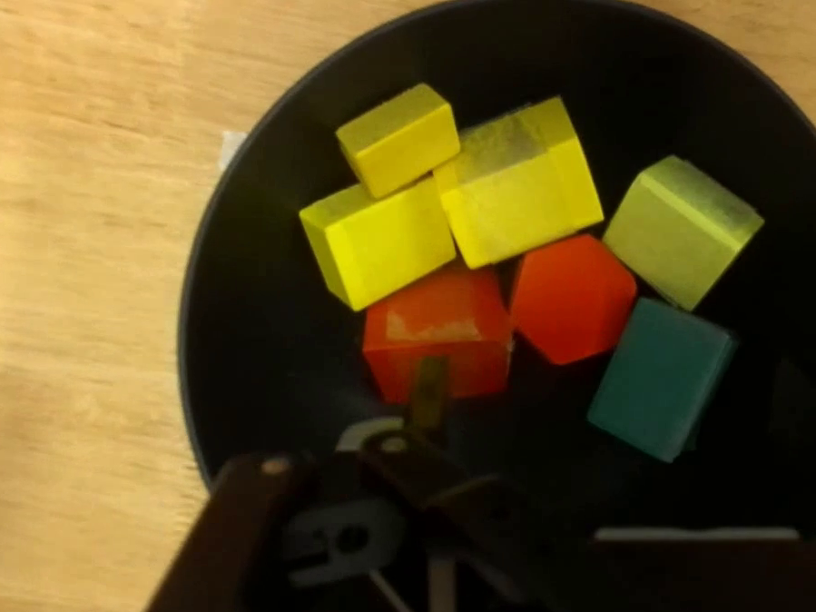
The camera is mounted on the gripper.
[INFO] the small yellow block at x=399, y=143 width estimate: 2 centimetres
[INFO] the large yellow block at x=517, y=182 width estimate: 4 centimetres
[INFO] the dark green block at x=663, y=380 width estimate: 3 centimetres
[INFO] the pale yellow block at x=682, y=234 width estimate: 4 centimetres
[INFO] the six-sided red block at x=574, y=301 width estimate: 4 centimetres
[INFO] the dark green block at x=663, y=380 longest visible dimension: 4 centimetres
